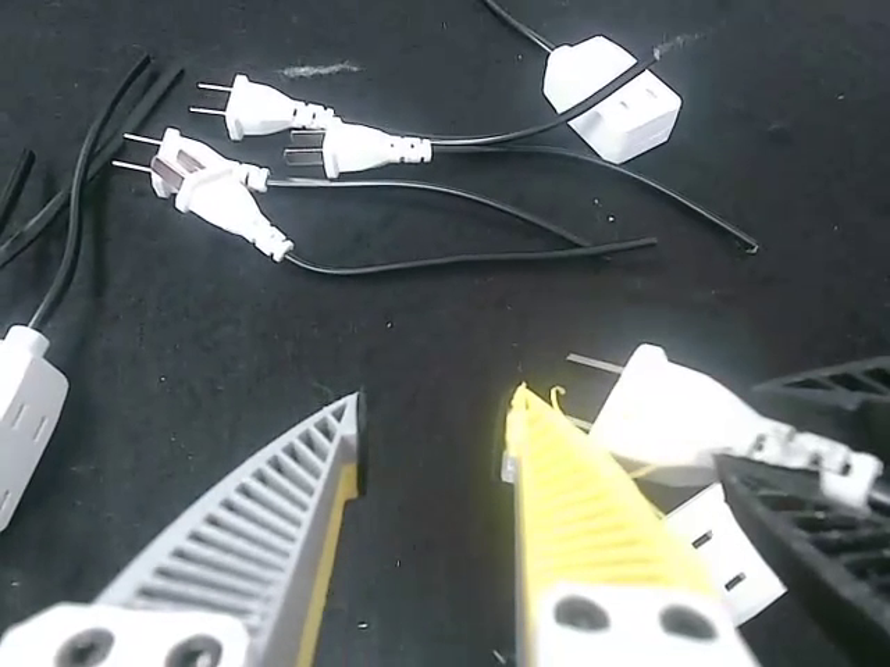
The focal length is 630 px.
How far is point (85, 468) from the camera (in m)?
0.190
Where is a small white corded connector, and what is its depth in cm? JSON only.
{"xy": [212, 191], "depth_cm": 22.3}
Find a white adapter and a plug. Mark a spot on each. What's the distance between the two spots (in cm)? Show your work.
White adapter: pixel (634, 118), depth ≈ 23.3 cm
Plug: pixel (348, 146), depth ≈ 23.7 cm
Gap across the image ≈ 10.6 cm
Depth gap = 23.7 - 23.3 = 0.4 cm
Total distance = √(gap across the image² + depth gap²) = √(10.6² + 0.4²) = 10.6 cm
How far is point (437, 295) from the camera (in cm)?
22.1
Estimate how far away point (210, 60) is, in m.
0.278
